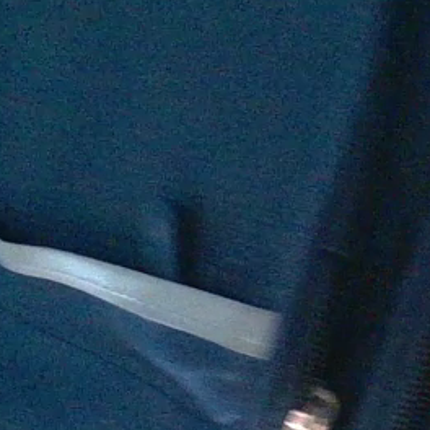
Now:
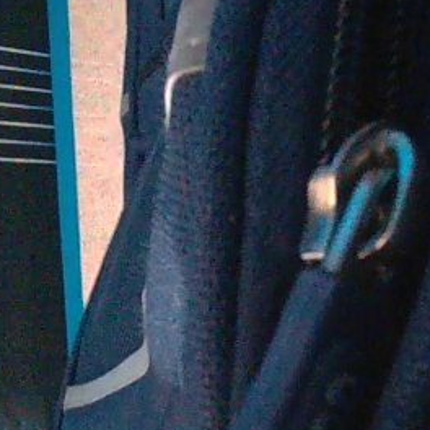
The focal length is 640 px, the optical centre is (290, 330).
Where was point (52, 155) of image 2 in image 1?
out of view
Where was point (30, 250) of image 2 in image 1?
out of view
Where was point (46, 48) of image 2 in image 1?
out of view
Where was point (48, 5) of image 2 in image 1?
out of view
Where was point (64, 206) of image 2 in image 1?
out of view
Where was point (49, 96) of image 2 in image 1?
out of view
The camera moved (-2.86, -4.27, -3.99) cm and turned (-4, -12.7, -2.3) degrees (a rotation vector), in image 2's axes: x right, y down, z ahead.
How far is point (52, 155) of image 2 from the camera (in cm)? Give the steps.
Same point in image 1: out of view, so can't triangulate
Depth by eye ≈ 68.3 cm
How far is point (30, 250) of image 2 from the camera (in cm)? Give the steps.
Same point in image 1: out of view, so can't triangulate
Depth by eye ≈ 67.9 cm
